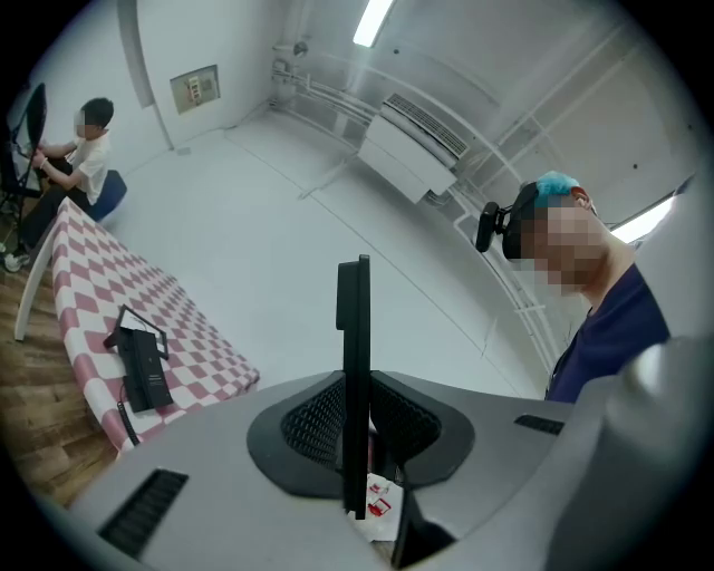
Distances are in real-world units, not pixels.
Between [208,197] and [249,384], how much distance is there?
164.3cm

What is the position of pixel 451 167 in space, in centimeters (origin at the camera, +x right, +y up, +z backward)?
(85.8, 107.2, -120.9)

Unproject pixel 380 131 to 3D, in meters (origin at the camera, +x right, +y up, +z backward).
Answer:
(0.240, 1.489, -1.258)

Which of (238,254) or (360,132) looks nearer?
(238,254)

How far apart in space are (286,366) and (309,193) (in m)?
1.516

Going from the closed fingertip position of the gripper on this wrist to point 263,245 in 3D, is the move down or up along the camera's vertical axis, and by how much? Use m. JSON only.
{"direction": "up", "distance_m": 0.379}

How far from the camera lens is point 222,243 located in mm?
1122

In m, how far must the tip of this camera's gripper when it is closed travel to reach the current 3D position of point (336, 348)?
1.143

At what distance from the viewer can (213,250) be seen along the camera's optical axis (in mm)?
1086

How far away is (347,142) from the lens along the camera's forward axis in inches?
66.64

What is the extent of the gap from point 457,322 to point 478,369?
1.978 ft

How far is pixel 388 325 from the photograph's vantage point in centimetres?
133.8

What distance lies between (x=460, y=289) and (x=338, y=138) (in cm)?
233.8

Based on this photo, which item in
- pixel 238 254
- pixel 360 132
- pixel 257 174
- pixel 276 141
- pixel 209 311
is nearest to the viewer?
pixel 209 311

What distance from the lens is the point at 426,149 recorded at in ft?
3.945

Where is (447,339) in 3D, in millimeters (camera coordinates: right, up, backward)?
(891, -513, -1472)

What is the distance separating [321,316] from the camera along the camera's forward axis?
120.7cm

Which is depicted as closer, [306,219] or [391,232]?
[306,219]

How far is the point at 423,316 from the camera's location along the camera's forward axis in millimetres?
1458

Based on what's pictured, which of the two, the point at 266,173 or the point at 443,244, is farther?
the point at 443,244

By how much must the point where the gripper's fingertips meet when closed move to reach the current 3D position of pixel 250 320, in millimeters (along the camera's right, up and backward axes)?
(-743, -184, -943)

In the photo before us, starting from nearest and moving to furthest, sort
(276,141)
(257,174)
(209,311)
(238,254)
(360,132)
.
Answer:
1. (209,311)
2. (238,254)
3. (257,174)
4. (276,141)
5. (360,132)

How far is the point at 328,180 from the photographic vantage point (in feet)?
5.224

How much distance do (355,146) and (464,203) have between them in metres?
1.436

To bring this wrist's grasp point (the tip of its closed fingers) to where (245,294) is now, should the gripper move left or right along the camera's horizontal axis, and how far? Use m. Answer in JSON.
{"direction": "left", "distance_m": 0.798}

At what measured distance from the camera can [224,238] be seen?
1.138 meters

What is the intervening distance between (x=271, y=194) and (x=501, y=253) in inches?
88.41
